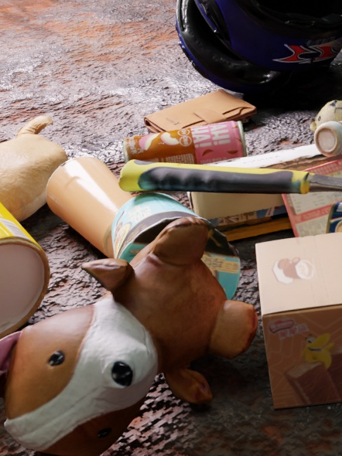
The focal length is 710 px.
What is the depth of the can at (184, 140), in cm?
87.7
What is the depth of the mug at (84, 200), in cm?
75.7
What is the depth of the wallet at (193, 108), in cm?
100.5
